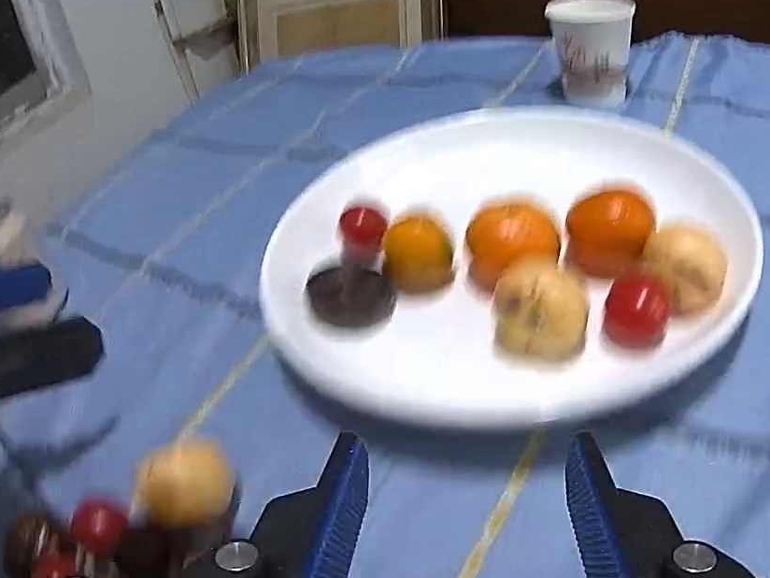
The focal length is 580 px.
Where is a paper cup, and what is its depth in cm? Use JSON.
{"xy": [592, 25], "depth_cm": 40.0}
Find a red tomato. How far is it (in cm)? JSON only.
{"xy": [639, 309], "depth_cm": 23.5}
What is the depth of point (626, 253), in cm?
26.6
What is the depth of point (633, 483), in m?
0.208
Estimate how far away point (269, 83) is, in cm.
63.0
